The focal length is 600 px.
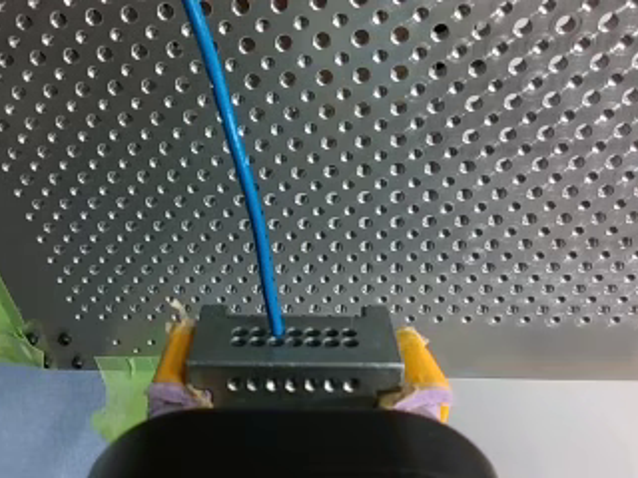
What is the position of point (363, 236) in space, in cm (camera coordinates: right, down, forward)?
(3.0, -0.2, 39.8)

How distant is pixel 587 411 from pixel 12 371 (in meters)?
0.567

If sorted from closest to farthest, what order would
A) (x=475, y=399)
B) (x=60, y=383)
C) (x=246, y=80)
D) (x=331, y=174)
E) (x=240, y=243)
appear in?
(x=246, y=80)
(x=331, y=174)
(x=240, y=243)
(x=475, y=399)
(x=60, y=383)

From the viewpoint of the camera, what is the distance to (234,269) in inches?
16.78

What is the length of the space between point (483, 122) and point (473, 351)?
7.67 inches

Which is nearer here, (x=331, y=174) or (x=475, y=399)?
(x=331, y=174)

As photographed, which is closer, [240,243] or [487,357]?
[240,243]

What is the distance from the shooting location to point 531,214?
0.379 m

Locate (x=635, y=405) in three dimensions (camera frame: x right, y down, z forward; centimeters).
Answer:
(25.4, 13.4, 49.5)

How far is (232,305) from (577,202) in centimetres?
24.5

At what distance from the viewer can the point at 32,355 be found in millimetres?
503

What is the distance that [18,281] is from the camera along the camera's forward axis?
45.1 cm

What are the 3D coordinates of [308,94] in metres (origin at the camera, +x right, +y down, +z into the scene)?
(-0.006, -0.082, 0.342)

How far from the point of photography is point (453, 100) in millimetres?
335

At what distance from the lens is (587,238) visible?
1.272 feet

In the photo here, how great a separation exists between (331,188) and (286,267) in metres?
0.075

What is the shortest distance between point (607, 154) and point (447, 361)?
19.8 cm

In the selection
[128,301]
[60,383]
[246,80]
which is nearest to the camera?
[246,80]

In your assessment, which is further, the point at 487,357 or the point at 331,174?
the point at 487,357

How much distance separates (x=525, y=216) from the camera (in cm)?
38.0

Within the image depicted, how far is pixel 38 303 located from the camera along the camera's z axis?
0.465 metres

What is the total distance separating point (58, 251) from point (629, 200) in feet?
1.242

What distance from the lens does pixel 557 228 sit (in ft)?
1.260
